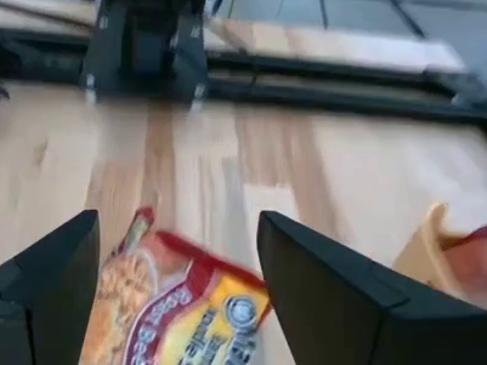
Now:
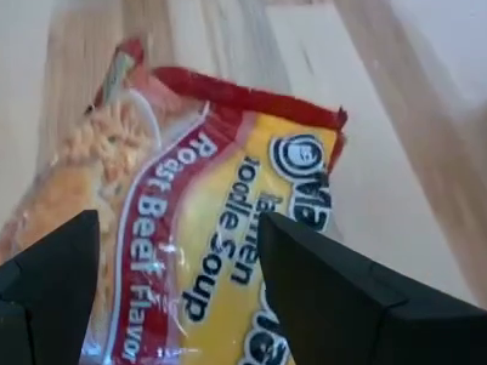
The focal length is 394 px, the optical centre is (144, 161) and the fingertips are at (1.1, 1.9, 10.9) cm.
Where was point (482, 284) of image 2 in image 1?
out of view
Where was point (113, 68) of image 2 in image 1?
[133, 226]
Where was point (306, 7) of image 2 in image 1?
[271, 189]
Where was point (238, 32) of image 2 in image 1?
[221, 202]
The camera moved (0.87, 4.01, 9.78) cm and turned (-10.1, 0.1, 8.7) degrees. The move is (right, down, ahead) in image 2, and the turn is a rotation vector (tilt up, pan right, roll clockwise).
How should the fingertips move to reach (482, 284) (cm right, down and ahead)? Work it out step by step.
In image 1: out of view, so can't triangulate
Depth by eye ≈ 15.0 cm
Right of the camera ≈ 13.1 cm
Down from the camera ≈ 4.8 cm
From the fingertips = (right, down, depth) - fingertips = (13.1, 4.8, 15.0) - (1.1, 1.9, 10.9) = (12.0, 2.9, 4.1) cm
If I closed now, would that point be between the fingertips? no
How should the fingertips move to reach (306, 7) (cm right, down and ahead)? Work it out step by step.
In image 1: (271, 189)
Lens distortion: small
With the camera's turn undone = (271, 189) rotated by (10.1, -0.1, -8.7) degrees = (269, 100)
Shift in y = 100 - 7 = 93 px
Pixels from centre = 100 - 161 = -61 px
Depth = (focal length · move down - pixels from centre · move ahead) / shift = (394 · 4.01 - (-61) · 9.78) / 93 = (1579.94 - (-596.58)) / 93 = 2176.52 / 93 = 23.4 cm
Right of the camera = (x - centre x) · depth / focal length = (306 - 144) · 23.4 / 394 = 9.6 cm
Down from the camera = (y - centre y) · depth / focal length = (7 - 161) · 23.4 / 394 = -9.1 cm
From the fingertips = (right, down, depth) - fingertips = (9.6, -9.1, 23.4) - (1.1, 1.9, 10.9) = (8.5, -11.0, 12.5) cm
If I closed now, would that point be between the fingertips? no
